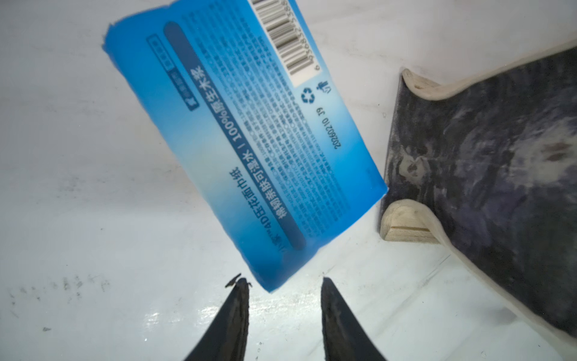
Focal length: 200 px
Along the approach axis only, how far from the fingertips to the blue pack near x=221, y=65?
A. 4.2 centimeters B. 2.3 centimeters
B
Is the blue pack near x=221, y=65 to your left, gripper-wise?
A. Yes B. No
A
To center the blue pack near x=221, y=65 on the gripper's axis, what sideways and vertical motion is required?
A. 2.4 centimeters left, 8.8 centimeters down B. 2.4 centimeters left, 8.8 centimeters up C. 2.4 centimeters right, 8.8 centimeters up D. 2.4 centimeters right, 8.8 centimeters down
B
